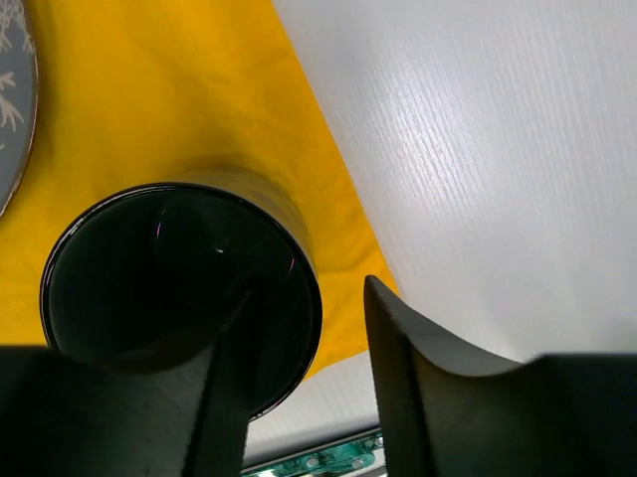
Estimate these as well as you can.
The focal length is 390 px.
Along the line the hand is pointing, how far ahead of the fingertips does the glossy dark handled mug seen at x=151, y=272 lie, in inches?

0.9 inches forward.

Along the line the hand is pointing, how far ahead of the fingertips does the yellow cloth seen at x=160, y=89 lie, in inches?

3.4 inches forward.

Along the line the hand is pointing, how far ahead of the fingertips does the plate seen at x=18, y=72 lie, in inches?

3.1 inches forward.

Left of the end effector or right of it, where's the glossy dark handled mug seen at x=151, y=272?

Confirmed: left.

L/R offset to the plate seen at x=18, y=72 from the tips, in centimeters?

12.7 centimeters left, approximately.

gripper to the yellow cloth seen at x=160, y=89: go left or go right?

For the yellow cloth seen at x=160, y=89, it's left.

